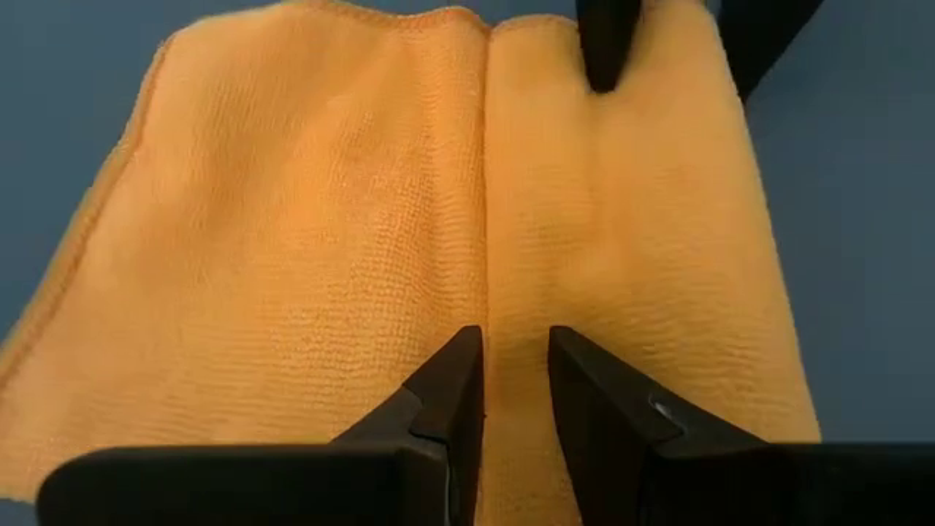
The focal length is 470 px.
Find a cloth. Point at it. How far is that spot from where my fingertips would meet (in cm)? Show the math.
Where the fingertips would meet: pixel (515, 350), depth ≈ 11.0 cm
Cloth: pixel (377, 184), depth ≈ 13.4 cm
Forward = object depth − fingertip depth = 13.4 − 11.0 = 2.4 cm
Right of the fingertips ≈ -3.7 cm
Down from the fingertips ≈ -4.2 cm
Straight-line distance = √(forward² + right² + down²) = √(2.4² + (-3.7)² + (-4.2)²) = 6.1 cm
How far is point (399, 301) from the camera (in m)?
0.119
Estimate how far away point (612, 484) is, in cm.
6.9
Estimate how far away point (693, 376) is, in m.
0.099
